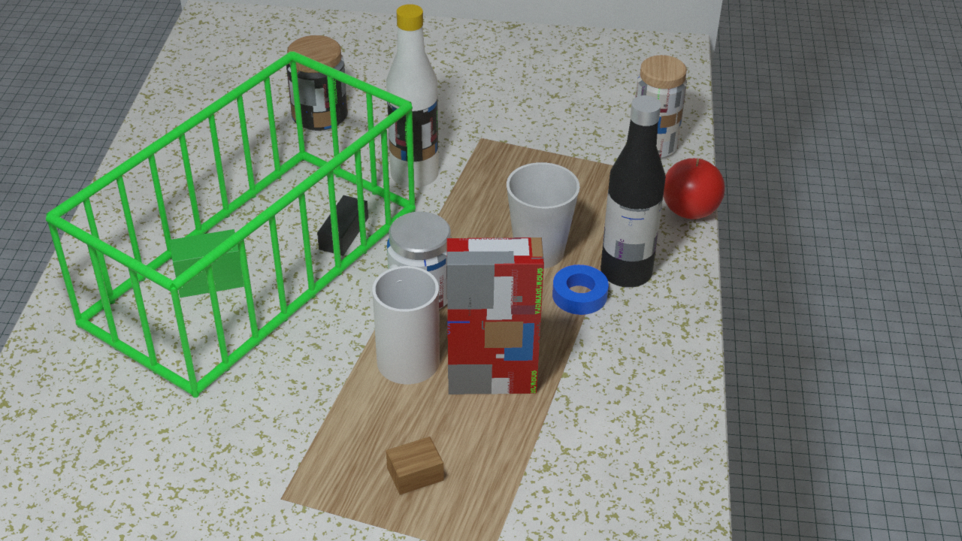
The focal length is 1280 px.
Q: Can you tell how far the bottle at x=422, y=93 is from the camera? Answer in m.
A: 1.49
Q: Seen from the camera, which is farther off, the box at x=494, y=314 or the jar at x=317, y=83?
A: jar
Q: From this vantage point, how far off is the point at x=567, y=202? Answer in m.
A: 1.41
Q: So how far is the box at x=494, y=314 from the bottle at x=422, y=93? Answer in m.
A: 0.35
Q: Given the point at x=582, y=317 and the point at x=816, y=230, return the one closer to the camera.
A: point at x=582, y=317
